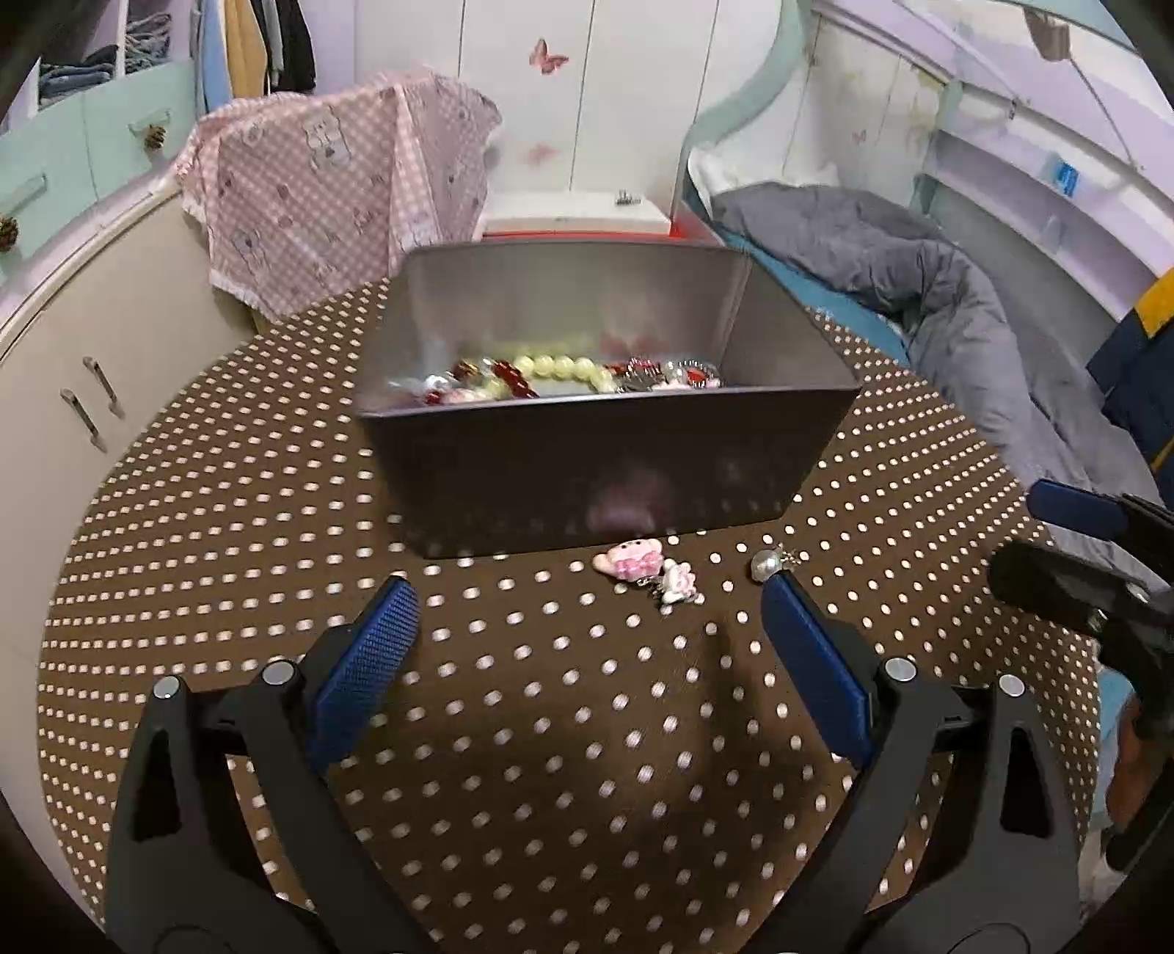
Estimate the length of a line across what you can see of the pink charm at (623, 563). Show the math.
Physical size ≈ 2.1 cm
Edge pixels: (598, 571), (661, 553)
Size in pixels = √((661 − 598)² + (571 − 553)²) = 66 px
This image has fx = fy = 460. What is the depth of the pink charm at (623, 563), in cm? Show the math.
Depth = focal length × physical size / size in pixels = 460 × 2.1 / 66 = 14.6 cm
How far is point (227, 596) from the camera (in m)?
0.12
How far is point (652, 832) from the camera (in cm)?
9.2
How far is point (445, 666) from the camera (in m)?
0.12
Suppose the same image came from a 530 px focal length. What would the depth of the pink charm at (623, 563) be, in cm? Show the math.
Depth = focal length × physical size / size in pixels = 530 × 2.1 / 66 = 16.9 cm
